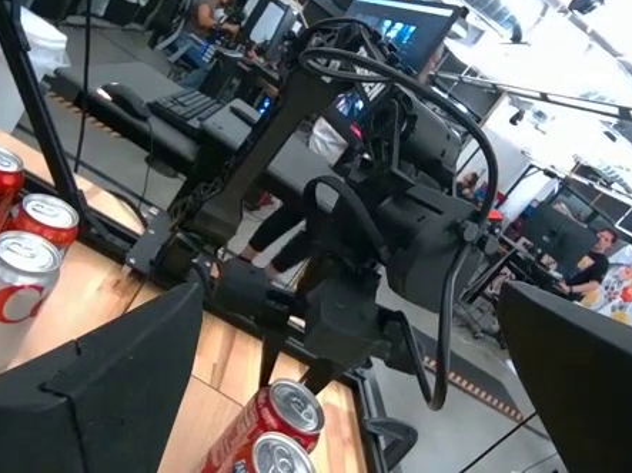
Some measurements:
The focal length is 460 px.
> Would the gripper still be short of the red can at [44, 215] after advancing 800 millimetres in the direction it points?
no
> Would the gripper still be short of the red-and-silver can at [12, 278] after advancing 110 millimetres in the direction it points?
yes
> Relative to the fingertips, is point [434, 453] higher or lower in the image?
lower
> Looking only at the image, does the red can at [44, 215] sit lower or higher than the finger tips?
higher
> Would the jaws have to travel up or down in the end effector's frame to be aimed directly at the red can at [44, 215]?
down
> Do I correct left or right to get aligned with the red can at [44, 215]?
left
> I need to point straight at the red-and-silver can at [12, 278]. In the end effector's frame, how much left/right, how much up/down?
left by 259 millimetres, down by 123 millimetres
